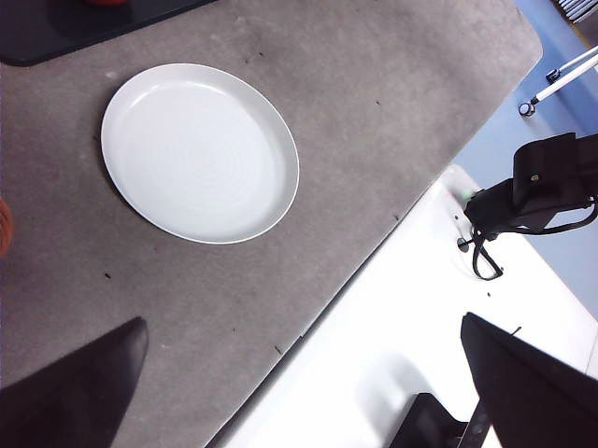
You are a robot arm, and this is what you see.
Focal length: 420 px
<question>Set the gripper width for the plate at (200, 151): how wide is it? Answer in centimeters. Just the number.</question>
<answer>18.9</answer>
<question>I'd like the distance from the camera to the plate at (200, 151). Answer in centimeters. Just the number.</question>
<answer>41.4</answer>
